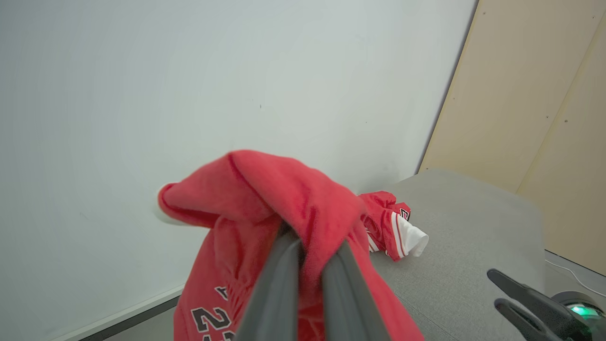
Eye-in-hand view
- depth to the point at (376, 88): 98.7 centimetres
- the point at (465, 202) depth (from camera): 81.1 centimetres
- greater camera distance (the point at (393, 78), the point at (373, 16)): The point at (393, 78)
